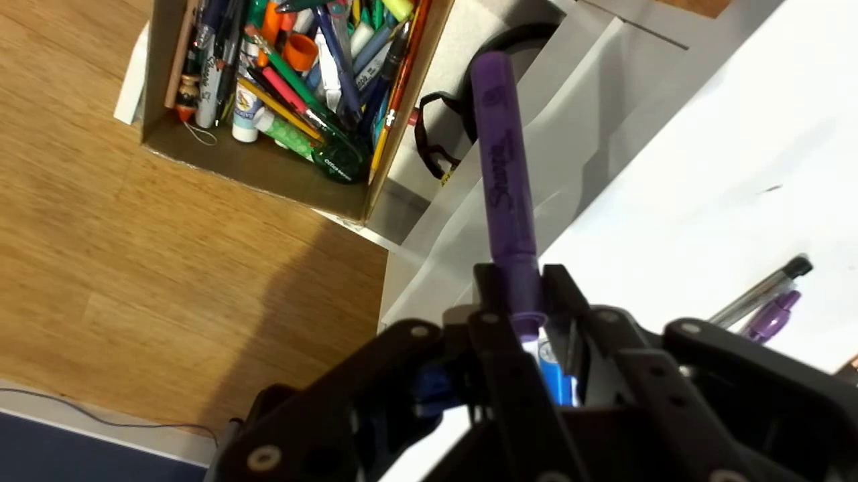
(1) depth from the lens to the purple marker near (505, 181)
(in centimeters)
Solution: 17.3 cm.
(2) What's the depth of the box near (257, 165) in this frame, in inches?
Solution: 17.8 in.
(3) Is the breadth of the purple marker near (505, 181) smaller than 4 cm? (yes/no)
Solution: Yes.
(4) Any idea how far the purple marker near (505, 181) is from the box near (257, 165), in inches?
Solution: 13.4 in.
